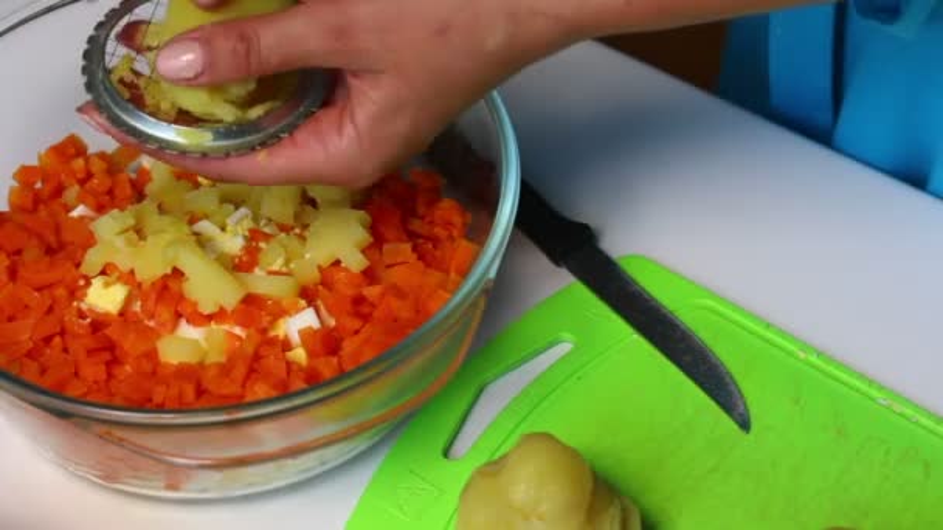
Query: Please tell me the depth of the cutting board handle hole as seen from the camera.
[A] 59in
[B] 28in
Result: B
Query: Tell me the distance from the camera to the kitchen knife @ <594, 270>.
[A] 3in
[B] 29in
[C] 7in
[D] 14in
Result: B
